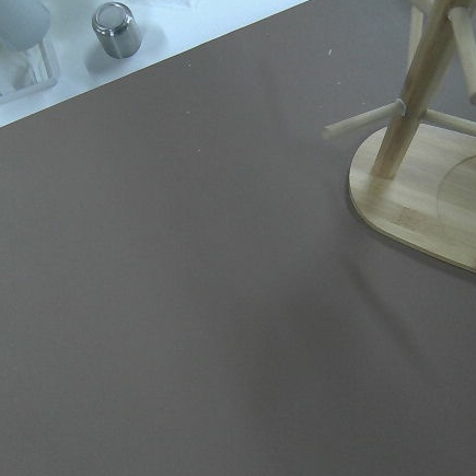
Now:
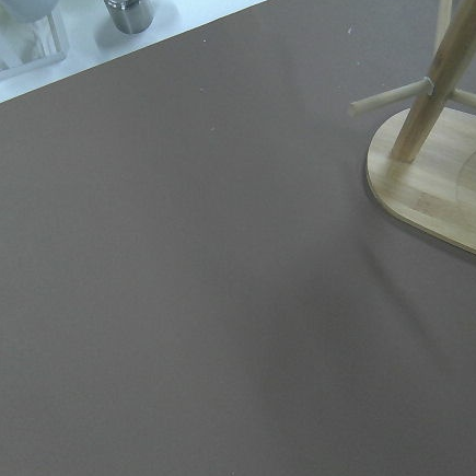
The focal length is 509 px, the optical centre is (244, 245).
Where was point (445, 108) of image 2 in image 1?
[423, 125]
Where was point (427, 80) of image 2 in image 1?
[399, 102]
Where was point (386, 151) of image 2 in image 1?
[368, 168]
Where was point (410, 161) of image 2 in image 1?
[391, 177]
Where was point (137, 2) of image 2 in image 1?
[125, 28]
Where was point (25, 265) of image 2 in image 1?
[19, 288]
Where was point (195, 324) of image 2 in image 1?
[185, 342]
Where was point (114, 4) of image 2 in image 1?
[102, 31]
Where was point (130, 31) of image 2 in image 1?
[120, 55]
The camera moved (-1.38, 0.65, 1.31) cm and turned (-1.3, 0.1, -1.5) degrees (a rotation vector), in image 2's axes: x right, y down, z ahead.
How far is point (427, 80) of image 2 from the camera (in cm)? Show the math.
In image 1: (399, 102)
Lens distortion: small
Without the rotation = (399, 102) rotated by (1.3, -0.1, 1.5) degrees = (403, 94)
Shift in x = 403 - 427 = -24 px
Pixels from centre = 403 - 244 = 159 px
Depth = (focal length · move right - pixels from centre · move ahead) / shift = (509 · (-1.38) - 159 · 1.31) / (-24) = (-702.42 - 208.29) / (-24) = -910.71 / (-24) = 37.9 cm
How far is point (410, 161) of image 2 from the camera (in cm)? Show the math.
In image 1: (391, 177)
Lens distortion: small
Without the rotation = (391, 177) rotated by (1.3, -0.1, 1.5) degrees = (392, 169)
Shift in x = 392 - 410 = -18 px
Pixels from centre = 392 - 244 = 148 px
Depth = (focal length · move right - pixels from centre · move ahead) / shift = (509 · (-1.38) - 148 · 1.31) / (-18) = (-702.42 - 193.88) / (-18) = -896.3 / (-18) = 49.8 cm
